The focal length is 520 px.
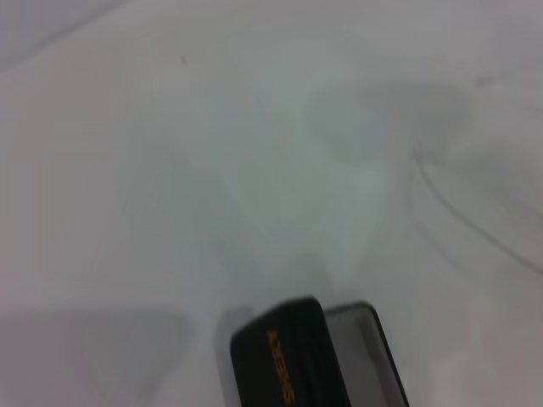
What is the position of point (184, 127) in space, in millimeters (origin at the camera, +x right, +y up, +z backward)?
(-51, 49, -321)

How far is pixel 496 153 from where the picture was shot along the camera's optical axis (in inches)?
12.79

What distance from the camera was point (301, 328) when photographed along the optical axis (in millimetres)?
204

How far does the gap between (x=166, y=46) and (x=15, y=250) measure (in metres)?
0.162

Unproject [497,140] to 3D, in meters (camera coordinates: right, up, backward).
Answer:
(0.146, 0.042, -0.329)

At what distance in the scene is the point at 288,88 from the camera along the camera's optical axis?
33.9cm

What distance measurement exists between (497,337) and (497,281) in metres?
0.031

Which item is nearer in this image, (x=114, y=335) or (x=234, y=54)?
(x=114, y=335)

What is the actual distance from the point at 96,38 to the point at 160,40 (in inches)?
1.65

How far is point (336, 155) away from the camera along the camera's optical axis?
1.046ft

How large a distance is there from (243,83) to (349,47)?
7.9 cm

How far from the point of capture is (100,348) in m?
0.264

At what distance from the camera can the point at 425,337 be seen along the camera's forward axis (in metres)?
0.276

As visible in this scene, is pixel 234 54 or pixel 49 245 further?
pixel 234 54

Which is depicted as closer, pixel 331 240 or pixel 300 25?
pixel 331 240

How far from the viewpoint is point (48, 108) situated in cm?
32.1

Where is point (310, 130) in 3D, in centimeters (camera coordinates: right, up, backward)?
(2.8, 4.8, -32.6)

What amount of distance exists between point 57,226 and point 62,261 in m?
0.021

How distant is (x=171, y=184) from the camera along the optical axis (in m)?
0.304

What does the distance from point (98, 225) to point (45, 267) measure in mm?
35

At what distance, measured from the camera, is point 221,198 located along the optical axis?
30.2 centimetres
